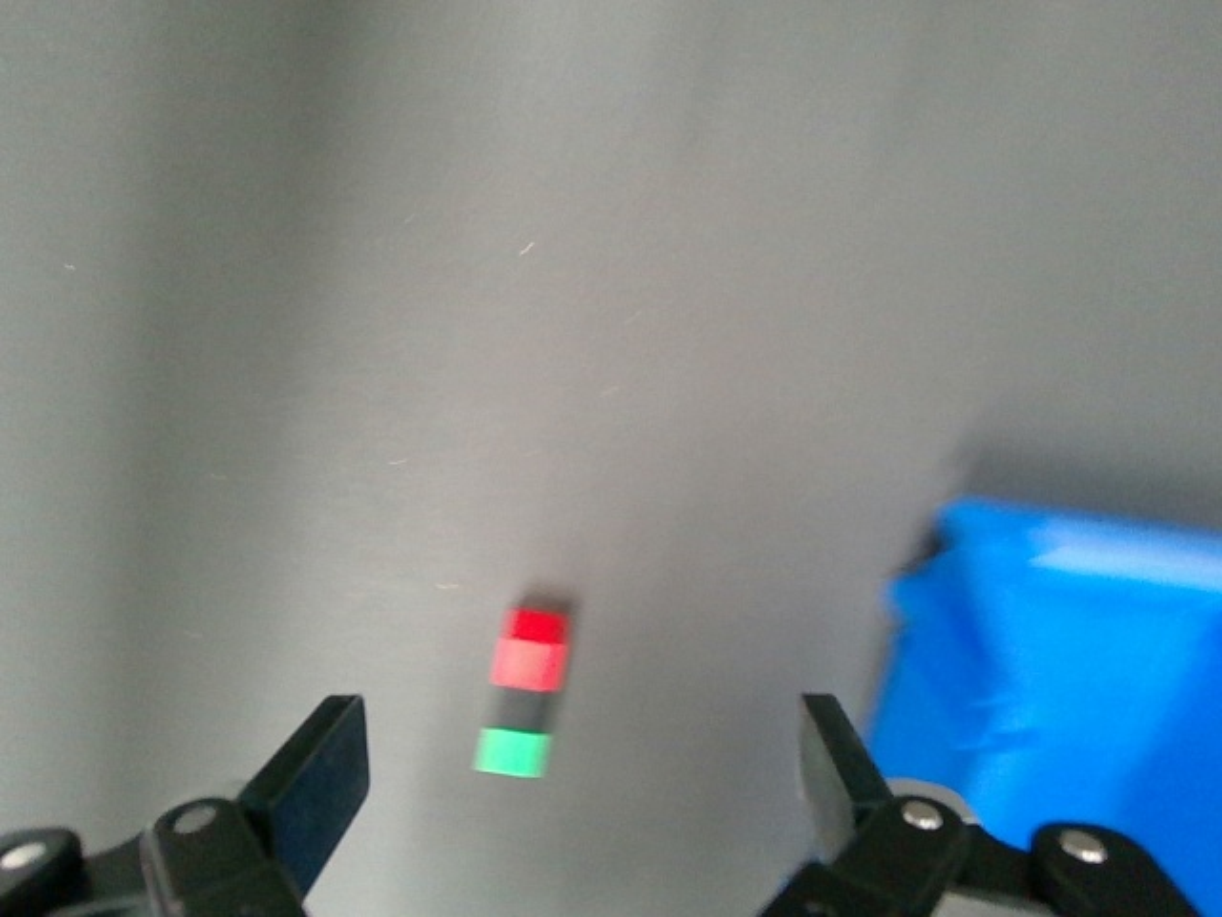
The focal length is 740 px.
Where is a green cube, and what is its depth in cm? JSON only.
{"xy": [506, 753], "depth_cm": 51.3}
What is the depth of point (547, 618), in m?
0.48
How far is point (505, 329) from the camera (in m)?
0.42
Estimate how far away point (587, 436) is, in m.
0.45
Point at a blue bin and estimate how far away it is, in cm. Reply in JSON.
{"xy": [1054, 686], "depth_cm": 50.5}
